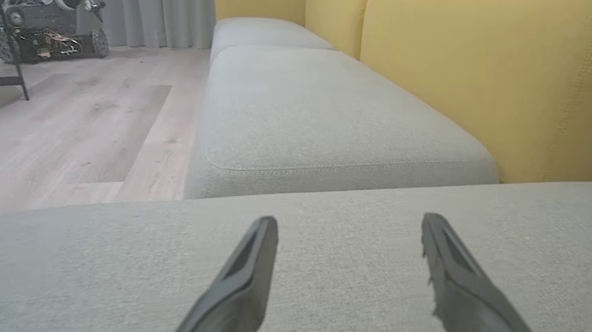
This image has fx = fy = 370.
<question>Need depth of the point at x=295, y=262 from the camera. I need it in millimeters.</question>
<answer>Depth: 303 mm.</answer>
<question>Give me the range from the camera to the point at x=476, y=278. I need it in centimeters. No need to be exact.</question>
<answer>Maybe 7 cm.</answer>
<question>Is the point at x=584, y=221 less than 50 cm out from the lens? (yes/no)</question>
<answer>Yes.</answer>
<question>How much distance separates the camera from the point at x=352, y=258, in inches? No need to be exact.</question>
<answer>It's about 12 in away.</answer>
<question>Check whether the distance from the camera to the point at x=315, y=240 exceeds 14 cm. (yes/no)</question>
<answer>Yes.</answer>
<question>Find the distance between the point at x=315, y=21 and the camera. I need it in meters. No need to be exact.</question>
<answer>I'd estimate 2.36 m.</answer>
